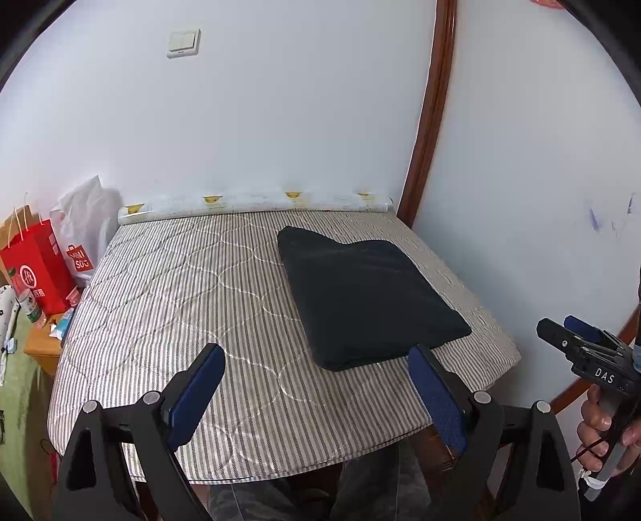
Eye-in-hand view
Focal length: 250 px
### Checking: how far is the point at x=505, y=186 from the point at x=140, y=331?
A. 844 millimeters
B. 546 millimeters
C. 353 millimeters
A. 844 millimeters

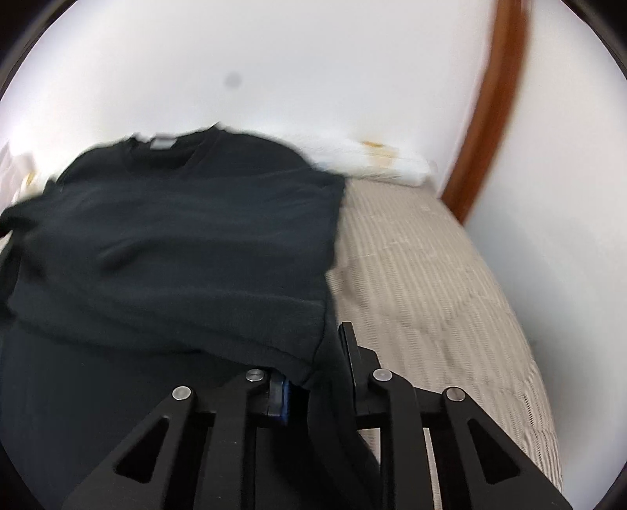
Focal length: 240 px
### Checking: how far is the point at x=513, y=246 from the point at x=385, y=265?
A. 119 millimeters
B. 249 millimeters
B. 249 millimeters

